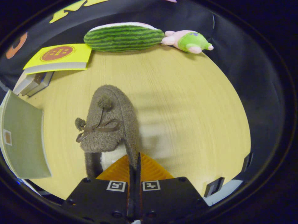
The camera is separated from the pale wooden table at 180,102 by 23.9 cm.
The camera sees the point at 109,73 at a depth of 26.1 cm.
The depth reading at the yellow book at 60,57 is 19.5 cm.
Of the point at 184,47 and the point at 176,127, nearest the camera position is the point at 176,127.
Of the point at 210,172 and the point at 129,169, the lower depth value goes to the point at 129,169.
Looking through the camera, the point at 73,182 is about 15.0 cm away.
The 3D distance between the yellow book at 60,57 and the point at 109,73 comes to 21.6 cm.
